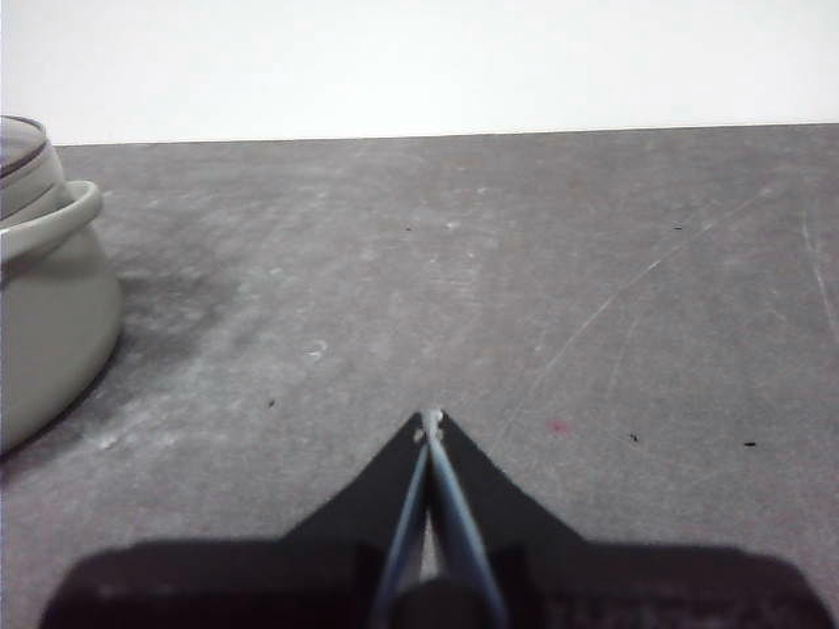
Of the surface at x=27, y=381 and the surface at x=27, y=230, the surface at x=27, y=381 is lower.
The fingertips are 12 cm off the work surface.
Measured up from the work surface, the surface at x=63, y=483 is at 0 cm.
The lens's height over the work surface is 22 cm.
